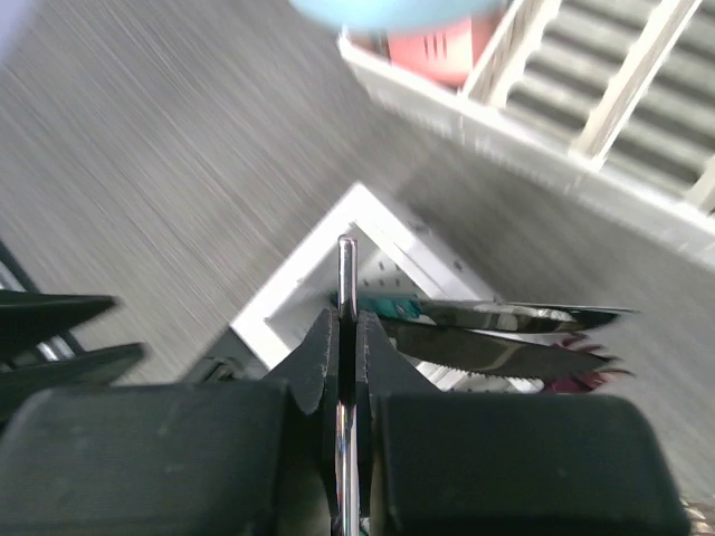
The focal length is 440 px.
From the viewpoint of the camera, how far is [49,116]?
437 mm

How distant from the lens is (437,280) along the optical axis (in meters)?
0.210

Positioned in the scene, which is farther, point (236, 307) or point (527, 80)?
point (236, 307)

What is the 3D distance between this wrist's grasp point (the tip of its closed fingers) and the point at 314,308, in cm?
14.9

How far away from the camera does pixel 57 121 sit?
0.435 m

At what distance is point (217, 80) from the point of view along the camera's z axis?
0.384m

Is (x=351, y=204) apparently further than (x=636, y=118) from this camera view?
No

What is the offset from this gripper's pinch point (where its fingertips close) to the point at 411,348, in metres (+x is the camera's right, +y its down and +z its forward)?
(0.030, 0.024, 0.075)

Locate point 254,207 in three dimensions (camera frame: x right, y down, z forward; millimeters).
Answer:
(-91, -52, 379)

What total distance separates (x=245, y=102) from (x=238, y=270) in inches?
5.77

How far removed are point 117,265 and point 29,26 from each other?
263 mm

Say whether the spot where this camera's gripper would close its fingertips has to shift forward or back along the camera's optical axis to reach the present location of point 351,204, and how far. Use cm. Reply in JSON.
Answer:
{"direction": "forward", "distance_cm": 7.2}

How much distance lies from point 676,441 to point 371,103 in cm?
34.6

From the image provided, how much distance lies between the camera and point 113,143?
0.417 metres

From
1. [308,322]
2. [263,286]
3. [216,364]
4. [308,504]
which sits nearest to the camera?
[308,504]

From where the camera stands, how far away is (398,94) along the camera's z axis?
28.8 cm

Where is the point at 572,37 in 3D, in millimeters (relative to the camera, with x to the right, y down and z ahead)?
(149, -161, 302)

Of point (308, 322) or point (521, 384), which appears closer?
point (521, 384)

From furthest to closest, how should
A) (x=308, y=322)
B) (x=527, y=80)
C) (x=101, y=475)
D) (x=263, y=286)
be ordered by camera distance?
(x=263, y=286) > (x=527, y=80) > (x=308, y=322) > (x=101, y=475)

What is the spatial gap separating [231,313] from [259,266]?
0.051 metres

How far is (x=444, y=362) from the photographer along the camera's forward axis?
0.197 m

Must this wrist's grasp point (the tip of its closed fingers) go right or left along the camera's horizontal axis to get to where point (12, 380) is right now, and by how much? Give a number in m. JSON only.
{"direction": "left", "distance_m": 0.123}

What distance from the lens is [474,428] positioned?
0.033m

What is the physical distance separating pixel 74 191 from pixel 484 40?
0.404 m

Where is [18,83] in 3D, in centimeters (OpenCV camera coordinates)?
(-35.1, -19.0, 44.7)

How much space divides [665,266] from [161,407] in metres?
0.345

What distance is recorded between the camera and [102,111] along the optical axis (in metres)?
0.419
